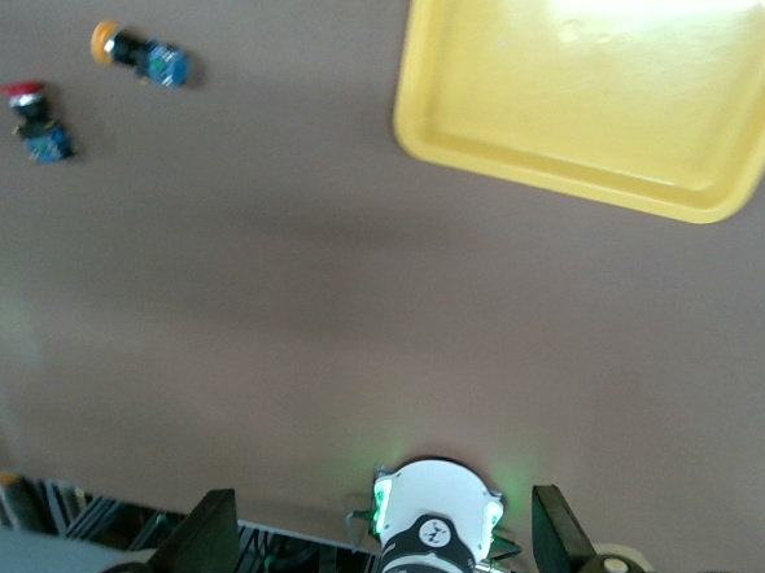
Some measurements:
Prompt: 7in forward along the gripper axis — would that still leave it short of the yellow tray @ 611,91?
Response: yes

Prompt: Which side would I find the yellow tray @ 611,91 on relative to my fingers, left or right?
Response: right

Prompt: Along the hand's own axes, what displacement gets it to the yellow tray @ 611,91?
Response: right by 7.5in; up by 8.9in; forward by 12.4in

